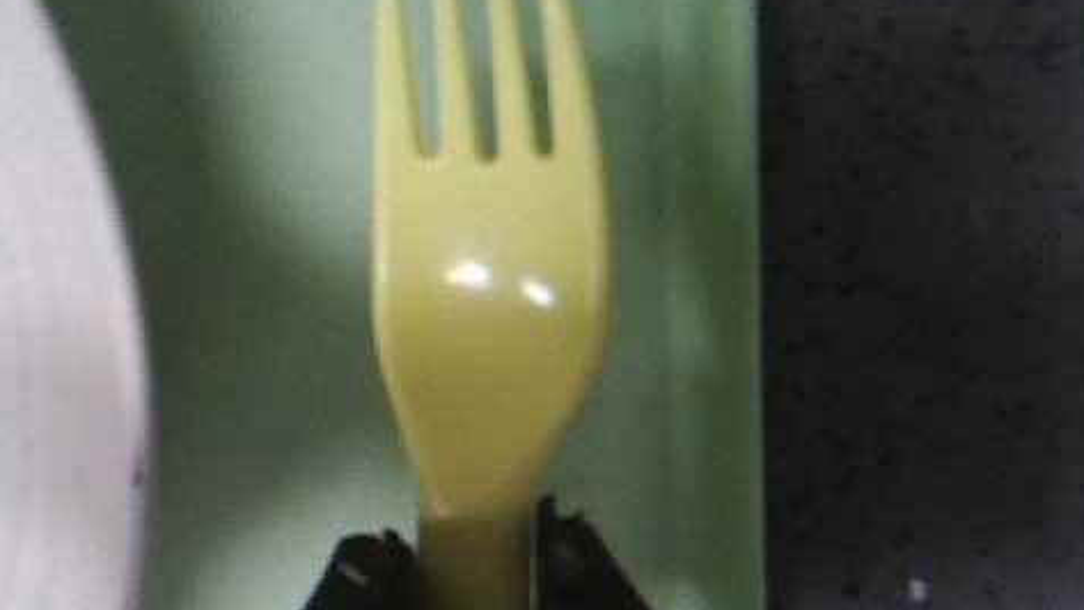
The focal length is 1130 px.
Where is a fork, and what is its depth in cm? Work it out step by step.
Position in the image: (489, 290)
Edge pixels: (390, 394), (583, 394)
Span in the image = 583 - 390 = 193 px
Physical span ≈ 1.9 cm
Distance = focal length * physical span / span in the image = 1130 * 1.9 / 193 = 11.1 cm
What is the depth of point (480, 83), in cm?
13.2
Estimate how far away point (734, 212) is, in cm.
14.2
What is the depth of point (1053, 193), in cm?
14.6
